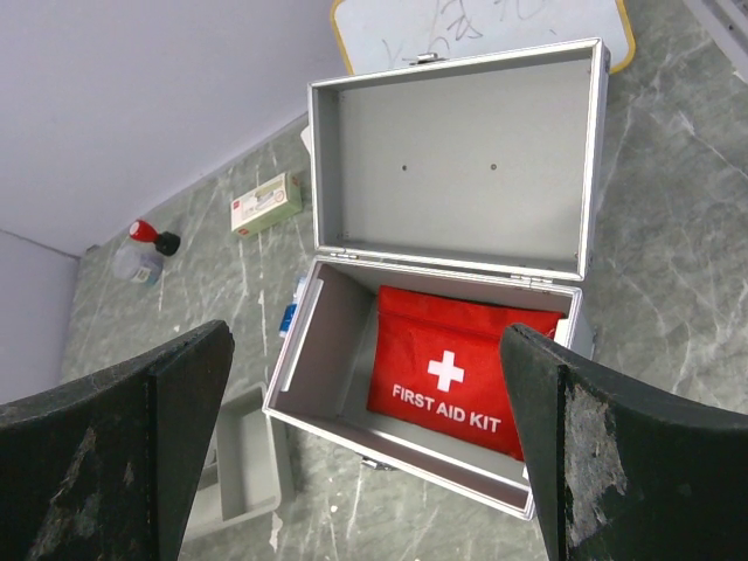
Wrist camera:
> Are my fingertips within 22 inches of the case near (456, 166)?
Yes
